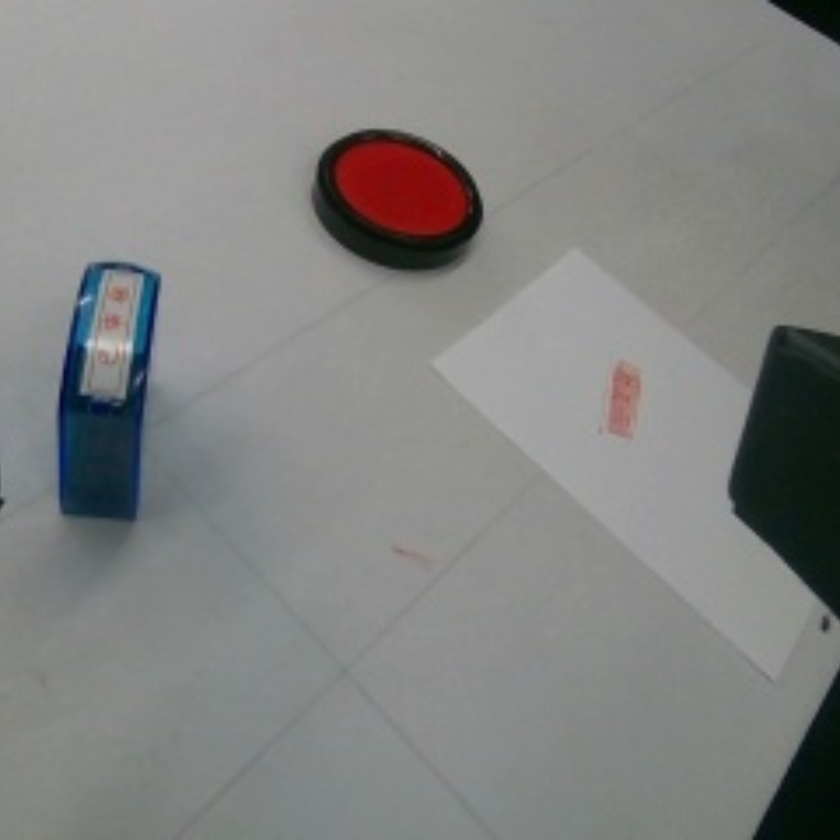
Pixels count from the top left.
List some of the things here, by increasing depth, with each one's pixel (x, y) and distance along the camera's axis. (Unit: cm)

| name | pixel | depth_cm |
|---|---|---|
| white paper | [638, 425] | 27.9 |
| red ink pad | [390, 197] | 29.7 |

